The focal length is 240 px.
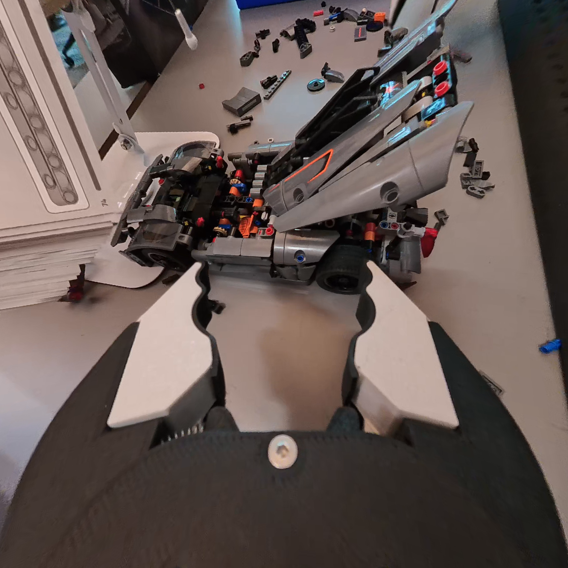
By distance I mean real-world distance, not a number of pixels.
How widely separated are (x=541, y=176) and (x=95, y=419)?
0.329 metres

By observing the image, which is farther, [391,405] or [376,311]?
[376,311]

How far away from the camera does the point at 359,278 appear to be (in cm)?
12.9

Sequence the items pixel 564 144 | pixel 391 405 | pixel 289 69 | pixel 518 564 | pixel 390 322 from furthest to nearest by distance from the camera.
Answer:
pixel 289 69 → pixel 564 144 → pixel 390 322 → pixel 391 405 → pixel 518 564

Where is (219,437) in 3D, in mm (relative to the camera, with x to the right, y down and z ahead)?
(-14, 33, 51)

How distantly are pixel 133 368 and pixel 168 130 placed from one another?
1.269ft

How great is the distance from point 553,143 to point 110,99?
1.409ft

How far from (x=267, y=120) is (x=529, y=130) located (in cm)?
27.9

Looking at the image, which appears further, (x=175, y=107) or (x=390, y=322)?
(x=175, y=107)

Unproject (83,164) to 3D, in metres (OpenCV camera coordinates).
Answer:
(-0.099, -0.060, 0.121)

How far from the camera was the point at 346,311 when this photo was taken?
19.9cm

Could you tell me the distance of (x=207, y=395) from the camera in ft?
0.230

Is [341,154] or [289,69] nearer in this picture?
[341,154]

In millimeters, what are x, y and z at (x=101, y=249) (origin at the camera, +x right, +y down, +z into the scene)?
(-203, -38, 270)

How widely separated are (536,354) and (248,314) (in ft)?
0.694

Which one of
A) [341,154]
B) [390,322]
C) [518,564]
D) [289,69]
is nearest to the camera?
[518,564]

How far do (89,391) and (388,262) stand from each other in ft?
0.571

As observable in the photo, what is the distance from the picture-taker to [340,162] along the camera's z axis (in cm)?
12.8

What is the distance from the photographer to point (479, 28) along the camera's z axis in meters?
0.312

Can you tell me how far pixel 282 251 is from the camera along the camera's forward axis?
0.571ft

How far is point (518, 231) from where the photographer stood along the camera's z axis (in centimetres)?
20.0

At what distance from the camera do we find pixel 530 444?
0.481 ft

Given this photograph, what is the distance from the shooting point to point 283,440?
0.051m
